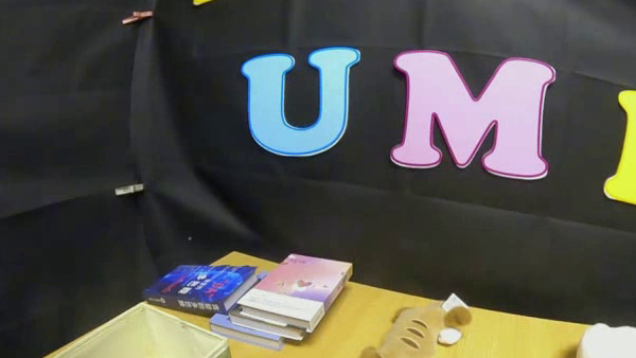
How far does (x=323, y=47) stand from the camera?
0.812 meters

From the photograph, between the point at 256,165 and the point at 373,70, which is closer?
the point at 373,70

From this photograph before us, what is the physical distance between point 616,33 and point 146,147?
1427 mm

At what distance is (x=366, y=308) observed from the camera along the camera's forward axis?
0.705m

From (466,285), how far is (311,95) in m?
0.662

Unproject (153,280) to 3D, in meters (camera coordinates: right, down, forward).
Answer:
(-0.637, 0.400, 1.159)

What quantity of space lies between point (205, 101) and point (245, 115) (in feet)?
0.571

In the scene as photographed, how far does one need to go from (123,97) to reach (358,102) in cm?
86.9

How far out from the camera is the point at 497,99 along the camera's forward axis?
654 mm

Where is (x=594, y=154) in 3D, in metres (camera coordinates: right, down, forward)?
(0.577, -0.089, 0.570)

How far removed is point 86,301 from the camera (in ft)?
2.997

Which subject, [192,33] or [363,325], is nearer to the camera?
[363,325]

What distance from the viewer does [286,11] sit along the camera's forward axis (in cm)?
83.8

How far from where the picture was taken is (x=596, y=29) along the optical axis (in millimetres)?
507

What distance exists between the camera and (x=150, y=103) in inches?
43.99

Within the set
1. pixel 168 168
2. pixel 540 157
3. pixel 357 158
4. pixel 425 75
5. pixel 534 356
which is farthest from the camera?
pixel 168 168

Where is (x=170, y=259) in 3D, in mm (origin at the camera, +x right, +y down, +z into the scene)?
(-558, 319, 1189)

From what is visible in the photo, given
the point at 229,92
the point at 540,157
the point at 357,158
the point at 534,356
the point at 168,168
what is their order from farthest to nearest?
the point at 168,168 → the point at 229,92 → the point at 357,158 → the point at 540,157 → the point at 534,356

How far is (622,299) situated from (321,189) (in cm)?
85.5

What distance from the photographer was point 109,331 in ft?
1.320

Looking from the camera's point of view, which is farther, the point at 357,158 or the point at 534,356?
the point at 357,158

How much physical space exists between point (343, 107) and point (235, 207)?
497mm

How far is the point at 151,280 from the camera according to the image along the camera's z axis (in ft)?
3.778
